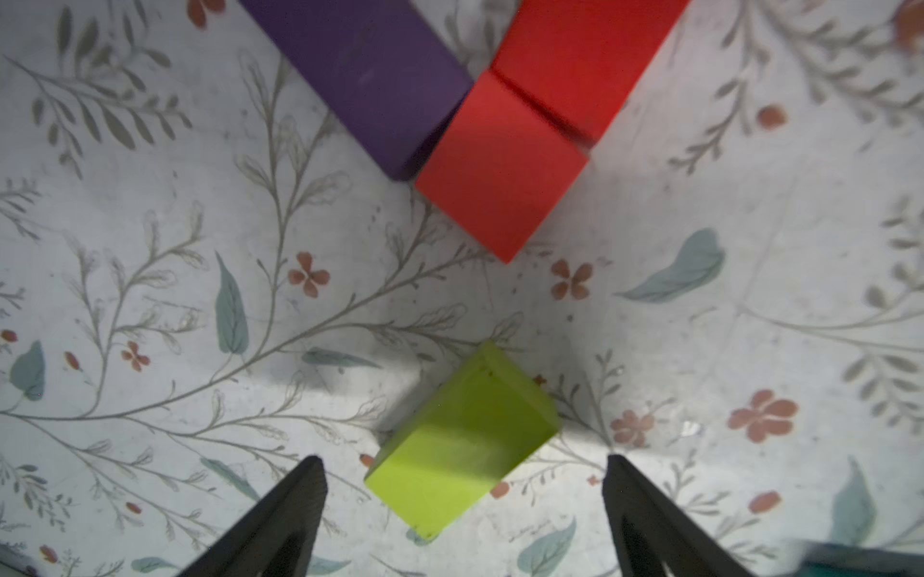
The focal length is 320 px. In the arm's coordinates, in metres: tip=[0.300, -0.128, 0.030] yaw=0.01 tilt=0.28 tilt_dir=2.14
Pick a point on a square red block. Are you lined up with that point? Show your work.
Square red block: pixel (499, 169)
Spot straight below the gripper: (462, 464)
Offset right in the image ~ 0.010 m
Offset up in the image ~ 0.079 m
Image right, in the arm's axes = (cos(yaw), sin(yaw)) = (cos(0.01), sin(0.01)) = (1.000, 0.010)
Image up, in the arm's axes = (-sin(yaw), cos(yaw)) = (-0.010, 1.000)
Move = offset right * image right + offset up * image up = 0.010 * (1.000, 0.010) + 0.079 * (-0.010, 1.000) = (0.009, 0.079) m
Target = tip + move = (0.300, -0.128) + (0.009, 0.079) = (0.309, -0.049) m
Distance to move = sqrt(0.009**2 + 0.079**2) = 0.080 m
Lined up (within 0.02 m)? 0.080 >= 0.02, so no
